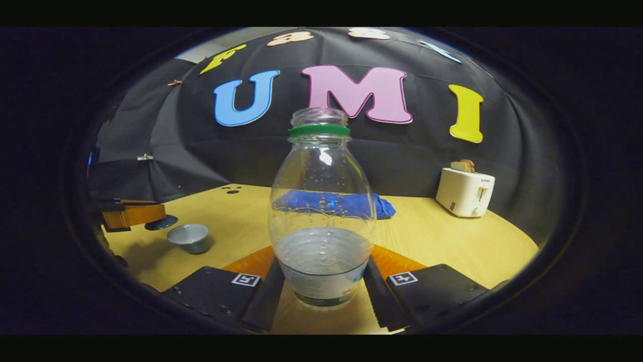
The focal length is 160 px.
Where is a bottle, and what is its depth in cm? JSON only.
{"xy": [322, 217], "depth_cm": 7.8}
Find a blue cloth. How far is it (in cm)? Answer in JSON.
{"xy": [351, 204], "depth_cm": 8.0}
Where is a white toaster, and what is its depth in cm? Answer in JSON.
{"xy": [456, 187], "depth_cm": 35.7}
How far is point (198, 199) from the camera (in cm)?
47.3
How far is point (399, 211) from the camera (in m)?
0.42
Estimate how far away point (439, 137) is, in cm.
44.0
